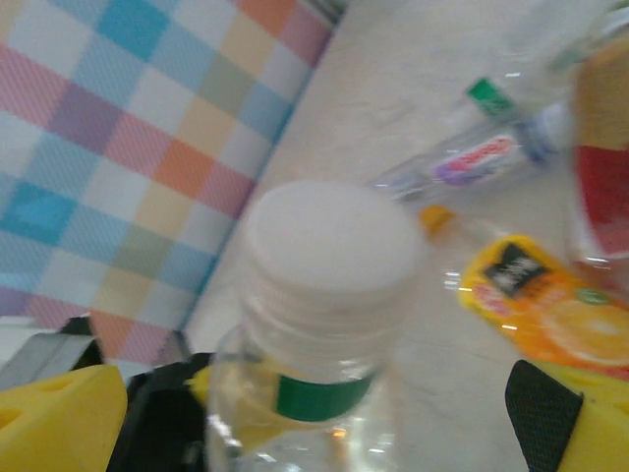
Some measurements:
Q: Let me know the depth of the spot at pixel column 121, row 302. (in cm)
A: 72.2cm
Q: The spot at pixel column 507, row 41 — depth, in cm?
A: 30.6cm
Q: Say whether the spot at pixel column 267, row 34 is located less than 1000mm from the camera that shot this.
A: yep
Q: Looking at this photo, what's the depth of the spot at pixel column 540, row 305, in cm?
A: 20.9cm
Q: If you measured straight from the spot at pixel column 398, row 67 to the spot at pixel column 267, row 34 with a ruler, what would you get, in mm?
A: 334mm
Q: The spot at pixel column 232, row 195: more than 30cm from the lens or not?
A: yep
